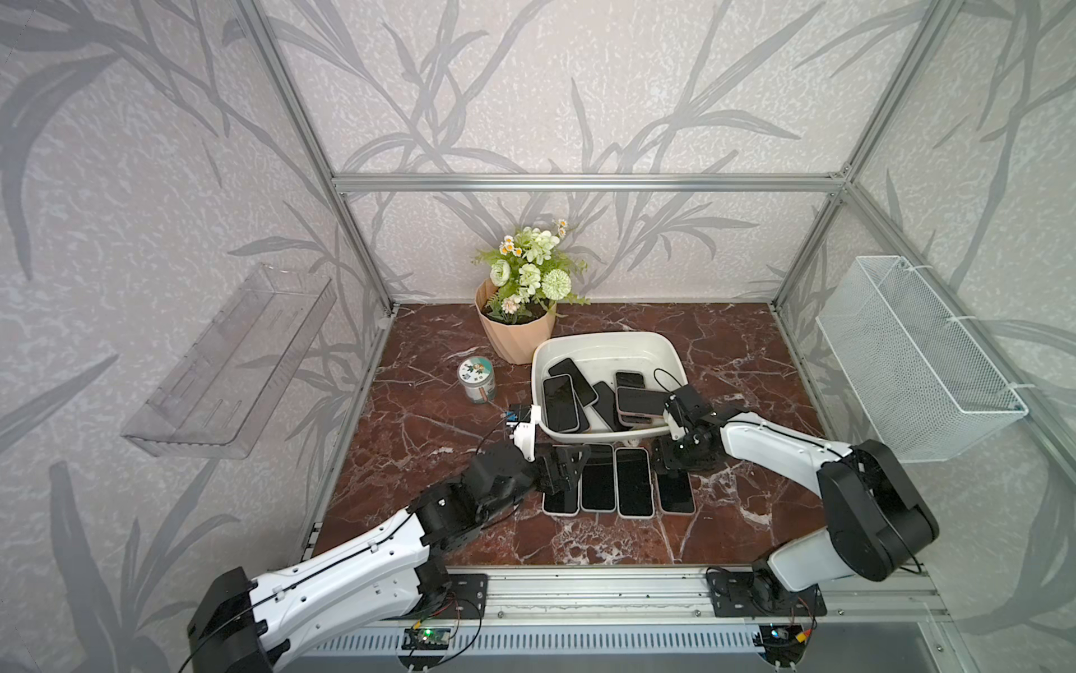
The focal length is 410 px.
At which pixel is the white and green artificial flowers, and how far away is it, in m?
(530, 278), 0.857 m
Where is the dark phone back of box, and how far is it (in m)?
(566, 369), 1.057 m
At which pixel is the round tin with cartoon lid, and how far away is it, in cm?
(476, 372), 97.2 cm
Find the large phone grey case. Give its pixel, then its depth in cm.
(564, 417), 94.9 cm
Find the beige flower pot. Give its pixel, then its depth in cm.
(516, 344), 98.6 cm
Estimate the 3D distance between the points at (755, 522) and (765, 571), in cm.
18.6
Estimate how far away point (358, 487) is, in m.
0.880
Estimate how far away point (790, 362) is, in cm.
109.6
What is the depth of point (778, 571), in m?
0.635
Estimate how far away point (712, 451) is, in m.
0.675
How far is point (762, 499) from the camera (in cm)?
86.8
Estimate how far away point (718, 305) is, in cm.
122.3
